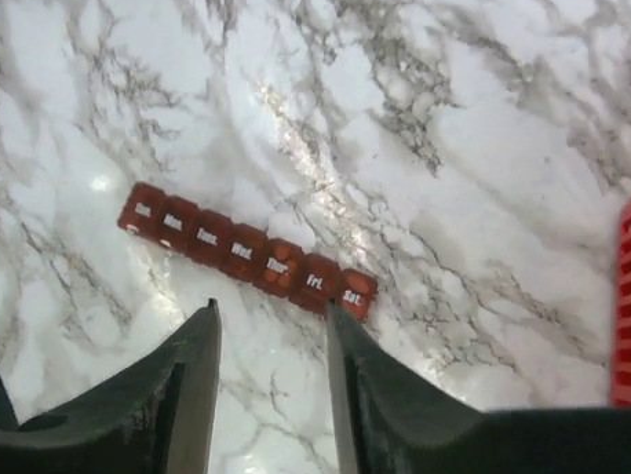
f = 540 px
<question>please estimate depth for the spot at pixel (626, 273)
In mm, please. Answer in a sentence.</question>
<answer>The spot at pixel (626, 273) appears at a camera distance of 363 mm.</answer>
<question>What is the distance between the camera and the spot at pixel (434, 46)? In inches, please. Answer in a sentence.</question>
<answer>The camera sees the spot at pixel (434, 46) at a depth of 16.9 in.</answer>
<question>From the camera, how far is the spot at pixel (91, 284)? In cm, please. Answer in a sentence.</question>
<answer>The estimated depth of the spot at pixel (91, 284) from the camera is 42.3 cm.</answer>
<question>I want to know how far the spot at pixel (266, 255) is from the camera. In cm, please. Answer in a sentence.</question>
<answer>The spot at pixel (266, 255) has a depth from the camera of 39.1 cm.</answer>
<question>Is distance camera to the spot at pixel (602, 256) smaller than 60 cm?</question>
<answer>Yes.</answer>
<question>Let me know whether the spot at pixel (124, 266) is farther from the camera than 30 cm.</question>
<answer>Yes.</answer>
